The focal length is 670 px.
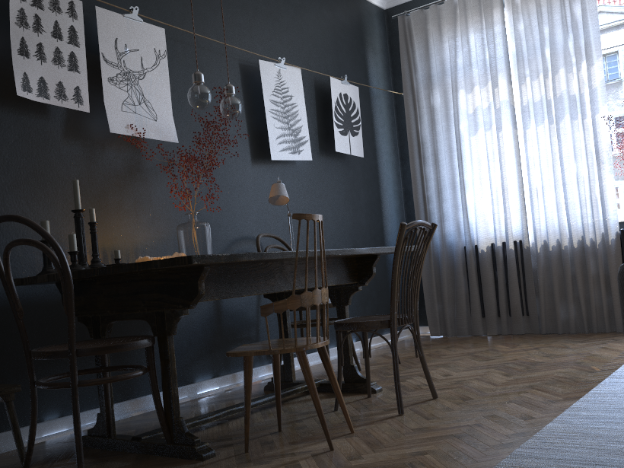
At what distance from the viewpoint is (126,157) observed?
3.59 meters

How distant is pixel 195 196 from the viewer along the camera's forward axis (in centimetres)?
364

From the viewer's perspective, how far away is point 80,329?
127 inches

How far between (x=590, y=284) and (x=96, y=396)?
3545mm

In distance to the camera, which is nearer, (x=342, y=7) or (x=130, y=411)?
(x=130, y=411)

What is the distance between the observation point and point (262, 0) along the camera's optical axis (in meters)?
4.71

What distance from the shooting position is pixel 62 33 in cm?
325

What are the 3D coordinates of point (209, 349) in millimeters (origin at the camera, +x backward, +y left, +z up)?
(-3914, 597, -675)

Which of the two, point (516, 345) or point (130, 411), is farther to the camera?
point (516, 345)

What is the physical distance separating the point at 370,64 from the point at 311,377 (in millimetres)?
4012

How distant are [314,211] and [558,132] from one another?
192cm

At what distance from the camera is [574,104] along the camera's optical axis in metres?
5.00

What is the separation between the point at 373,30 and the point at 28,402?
4302 mm

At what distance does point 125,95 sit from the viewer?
3517mm

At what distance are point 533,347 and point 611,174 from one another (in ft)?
4.70

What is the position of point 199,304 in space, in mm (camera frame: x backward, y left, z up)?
(-3894, 650, -406)

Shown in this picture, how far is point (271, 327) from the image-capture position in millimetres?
4388

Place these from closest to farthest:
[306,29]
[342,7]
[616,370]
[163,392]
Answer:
[163,392] → [616,370] → [306,29] → [342,7]

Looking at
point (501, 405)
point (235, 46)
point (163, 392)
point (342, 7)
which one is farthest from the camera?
point (342, 7)

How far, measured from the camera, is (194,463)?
2359 mm

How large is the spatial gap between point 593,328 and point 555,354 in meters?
1.01

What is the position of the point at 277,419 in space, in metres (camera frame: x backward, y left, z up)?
(-2.72, 0.14, -0.76)

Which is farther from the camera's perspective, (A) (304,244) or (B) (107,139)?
(A) (304,244)
